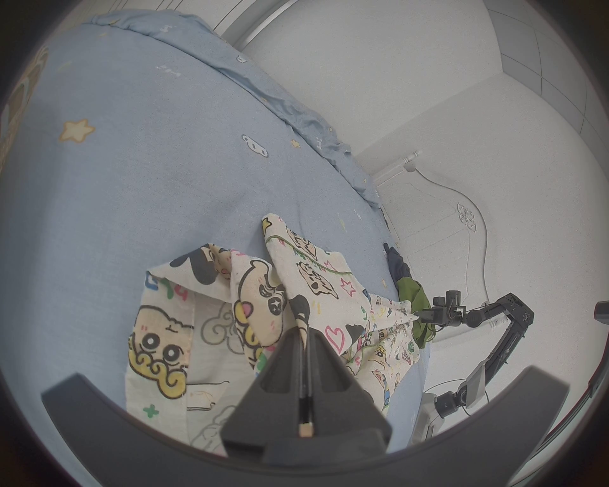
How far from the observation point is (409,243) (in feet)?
3.50

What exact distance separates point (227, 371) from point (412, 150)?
1.81 meters

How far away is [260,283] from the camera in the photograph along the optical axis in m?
0.10

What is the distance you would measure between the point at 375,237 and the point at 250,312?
25.05 inches

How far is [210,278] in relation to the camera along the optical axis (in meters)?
0.08

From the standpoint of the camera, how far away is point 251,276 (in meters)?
0.10

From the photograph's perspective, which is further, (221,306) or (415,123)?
(415,123)

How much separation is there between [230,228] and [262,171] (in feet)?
0.40

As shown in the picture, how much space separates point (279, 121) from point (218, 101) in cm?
22.1

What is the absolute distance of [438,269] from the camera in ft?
2.92

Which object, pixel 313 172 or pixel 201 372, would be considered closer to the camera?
pixel 201 372

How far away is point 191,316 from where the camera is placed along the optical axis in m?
0.07

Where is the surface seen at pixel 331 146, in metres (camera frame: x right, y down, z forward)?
(0.106, -0.387, 0.589)

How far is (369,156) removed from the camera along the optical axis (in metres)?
1.60

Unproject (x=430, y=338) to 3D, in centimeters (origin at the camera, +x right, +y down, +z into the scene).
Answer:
(54.5, 40.7, 53.9)

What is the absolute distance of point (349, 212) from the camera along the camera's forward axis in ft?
1.54

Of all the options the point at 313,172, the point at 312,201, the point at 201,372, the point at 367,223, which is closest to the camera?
the point at 201,372

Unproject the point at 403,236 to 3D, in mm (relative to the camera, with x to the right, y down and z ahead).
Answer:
(737, -54, 1109)

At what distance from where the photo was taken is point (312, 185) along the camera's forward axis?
342 millimetres

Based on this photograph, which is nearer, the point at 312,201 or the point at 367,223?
the point at 312,201

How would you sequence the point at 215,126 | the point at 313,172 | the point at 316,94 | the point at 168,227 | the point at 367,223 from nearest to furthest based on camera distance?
the point at 168,227 < the point at 215,126 < the point at 313,172 < the point at 367,223 < the point at 316,94

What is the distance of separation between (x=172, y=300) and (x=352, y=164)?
81.7cm

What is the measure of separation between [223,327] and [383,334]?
0.30 m
